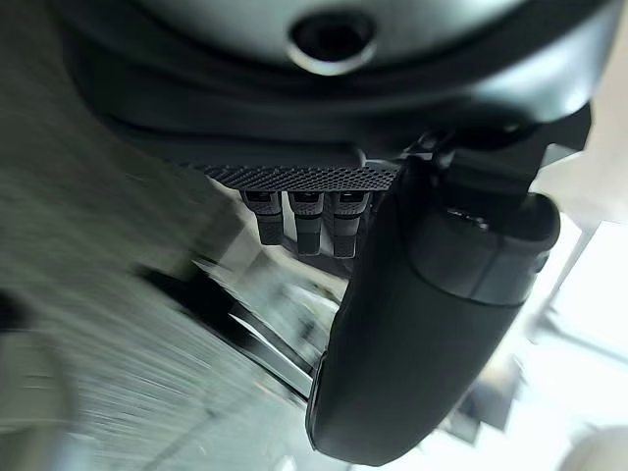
Need depth of the spot at pixel column 360, row 326 from the camera. Reply in plain English. Close to 0.071 m.
Find out if the spot at pixel column 411, row 428 is farther than 0.2 m from the camera
(yes/no) no
Depth-wise, which is further back, the spot at pixel column 261, row 213 or the spot at pixel column 172, row 369? Reply in plain English. Probably the spot at pixel column 172, row 369.
Could you estimate how far the spot at pixel column 403, row 141 is from the camera? Reply in plain English. The spot at pixel column 403, row 141 sits about 0.060 m away.
